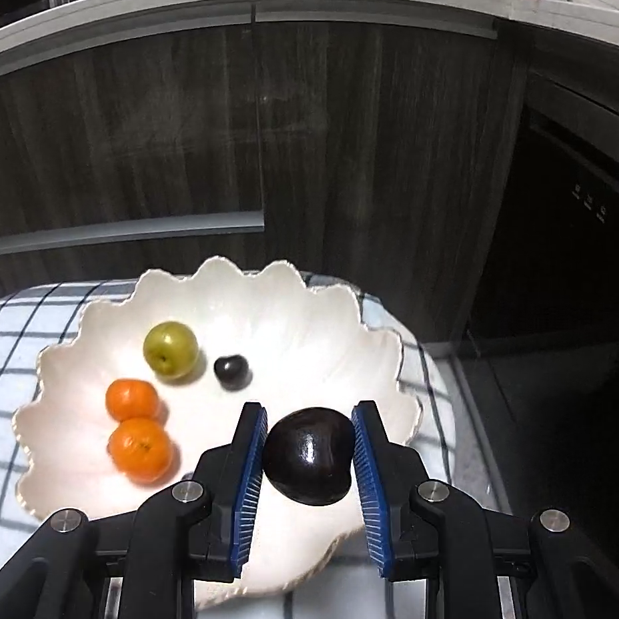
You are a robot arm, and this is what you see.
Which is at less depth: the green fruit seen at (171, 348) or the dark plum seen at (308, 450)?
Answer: dark plum
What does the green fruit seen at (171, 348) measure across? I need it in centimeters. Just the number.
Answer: 4.7
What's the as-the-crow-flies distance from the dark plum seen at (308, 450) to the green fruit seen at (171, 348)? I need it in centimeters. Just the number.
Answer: 23.9
